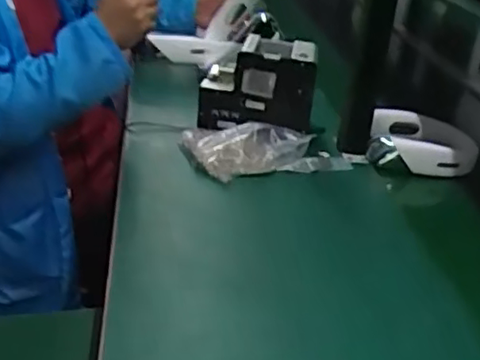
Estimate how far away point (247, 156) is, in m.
0.908
